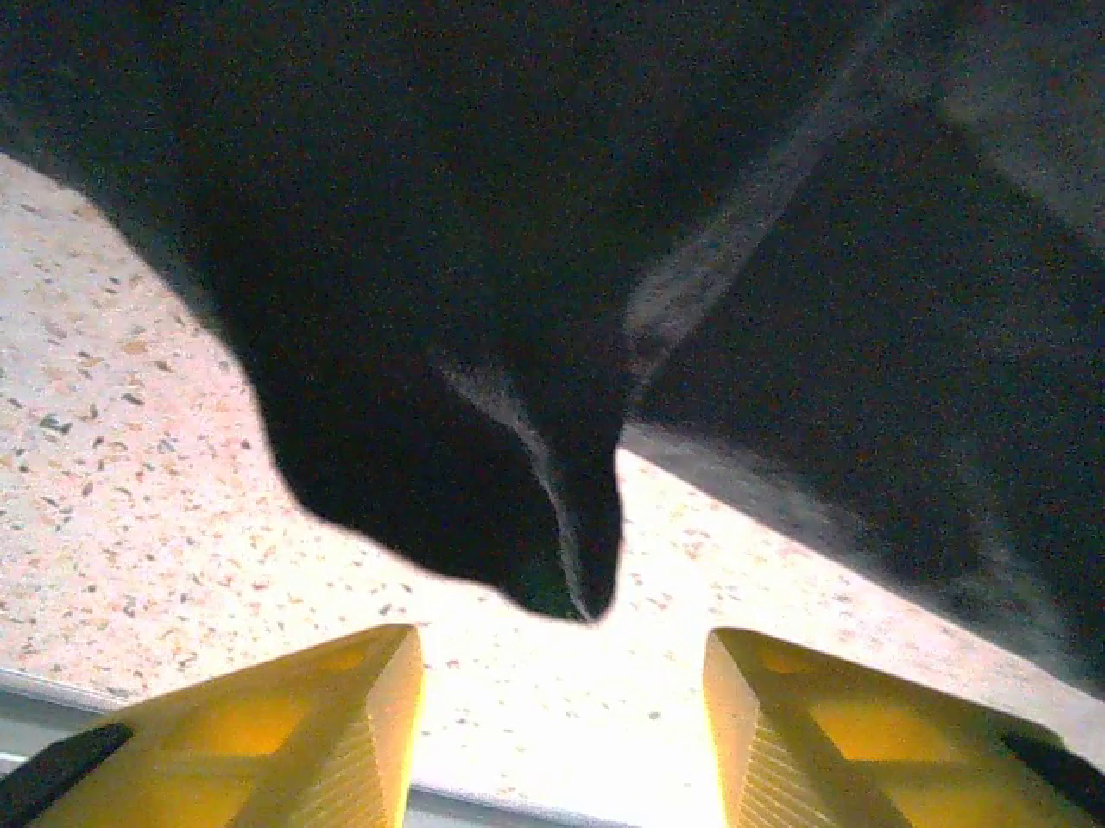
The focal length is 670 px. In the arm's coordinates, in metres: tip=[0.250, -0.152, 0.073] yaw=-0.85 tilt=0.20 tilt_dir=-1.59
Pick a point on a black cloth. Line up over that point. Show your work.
Black cloth: at (518, 259)
Spot straight below the gripper: (524, 428)
Gap right in the image: about 0.000 m
Gap up in the image: about 0.036 m
Image right, in the arm's axes = (cos(yaw), sin(yaw)) = (cos(-0.85), sin(-0.85)) = (0.660, -0.751)
Image up, in the arm's axes = (-sin(yaw), cos(yaw)) = (0.751, 0.660)
Move = gap right * image right + gap up * image up = 0.000 * (0.660, -0.751) + 0.036 * (0.751, 0.660) = (0.027, 0.024) m
Goal = tip + move = (0.250, -0.152) + (0.027, 0.024) = (0.277, -0.128) m
Distance to move = sqrt(0.027^2 + 0.024^2) = 0.036 m
Lined up already (within 0.02 m)? 0.036 >= 0.02, so no
